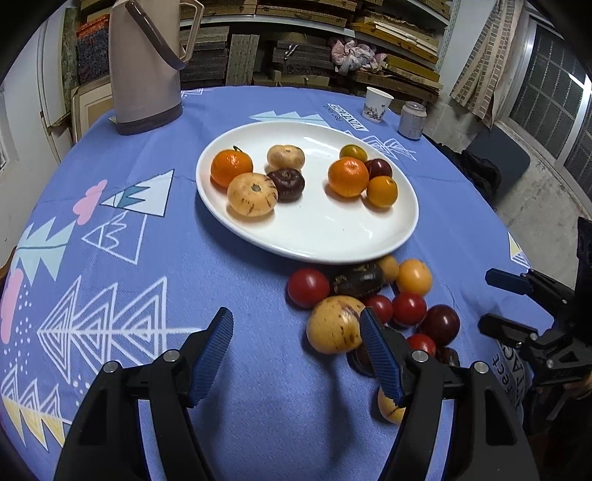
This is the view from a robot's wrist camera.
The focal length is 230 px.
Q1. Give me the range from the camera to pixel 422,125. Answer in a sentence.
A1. The z-distance from the camera to pixel 422,125 is 45.1 cm.

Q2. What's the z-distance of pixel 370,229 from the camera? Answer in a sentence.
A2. The camera sees pixel 370,229 at a depth of 23.4 cm.

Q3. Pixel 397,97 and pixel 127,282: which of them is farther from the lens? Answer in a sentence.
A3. Between pixel 397,97 and pixel 127,282, the one lying at greater depth is pixel 397,97.

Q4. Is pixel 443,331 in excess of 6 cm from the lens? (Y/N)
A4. Y

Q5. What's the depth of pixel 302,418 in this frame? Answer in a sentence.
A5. Relative to the camera, pixel 302,418 sits at a depth of 11.9 cm.

